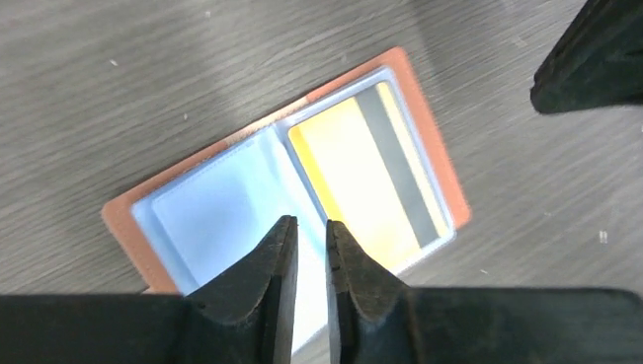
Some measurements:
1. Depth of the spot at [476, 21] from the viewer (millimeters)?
230 millimeters.
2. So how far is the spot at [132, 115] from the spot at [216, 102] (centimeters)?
3.5 centimeters.
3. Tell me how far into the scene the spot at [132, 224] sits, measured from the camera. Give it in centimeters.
17.9 centimeters.
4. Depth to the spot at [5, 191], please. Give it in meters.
0.164 meters.
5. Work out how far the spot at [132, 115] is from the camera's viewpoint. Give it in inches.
6.9 inches.
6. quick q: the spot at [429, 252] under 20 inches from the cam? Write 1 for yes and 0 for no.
1
